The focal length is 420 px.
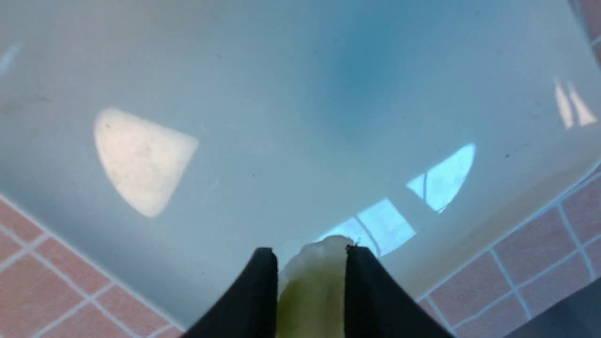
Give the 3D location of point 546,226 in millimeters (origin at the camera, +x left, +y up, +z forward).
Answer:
(-149, -32, 259)

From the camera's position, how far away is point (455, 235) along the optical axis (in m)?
0.238

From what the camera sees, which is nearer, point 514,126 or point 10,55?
point 10,55

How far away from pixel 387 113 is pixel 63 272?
17.7 cm

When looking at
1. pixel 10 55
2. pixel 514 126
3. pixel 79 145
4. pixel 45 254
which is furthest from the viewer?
pixel 514 126

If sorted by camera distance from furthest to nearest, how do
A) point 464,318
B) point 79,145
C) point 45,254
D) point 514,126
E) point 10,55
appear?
point 464,318 → point 514,126 → point 45,254 → point 79,145 → point 10,55

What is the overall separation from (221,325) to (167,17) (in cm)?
14.0

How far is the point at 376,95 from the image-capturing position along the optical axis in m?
0.204

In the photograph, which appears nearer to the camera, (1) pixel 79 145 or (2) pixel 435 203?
(1) pixel 79 145

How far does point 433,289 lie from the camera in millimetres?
253

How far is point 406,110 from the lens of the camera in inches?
8.25

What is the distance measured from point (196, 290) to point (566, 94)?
0.214 m

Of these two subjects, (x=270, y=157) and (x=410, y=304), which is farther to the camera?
(x=270, y=157)

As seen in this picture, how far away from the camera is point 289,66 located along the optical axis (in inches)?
7.55

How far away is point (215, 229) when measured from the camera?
21.1 centimetres

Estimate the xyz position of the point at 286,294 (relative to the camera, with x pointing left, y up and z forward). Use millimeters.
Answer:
(4, -32, 114)

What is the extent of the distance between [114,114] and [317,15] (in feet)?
0.322

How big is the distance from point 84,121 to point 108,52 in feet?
0.102

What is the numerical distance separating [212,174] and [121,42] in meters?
0.068

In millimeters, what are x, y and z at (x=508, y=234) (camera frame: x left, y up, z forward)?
(-122, -36, 253)

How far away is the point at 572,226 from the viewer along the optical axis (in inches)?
10.38

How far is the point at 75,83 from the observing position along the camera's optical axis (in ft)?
0.571

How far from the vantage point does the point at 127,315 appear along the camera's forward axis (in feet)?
0.736
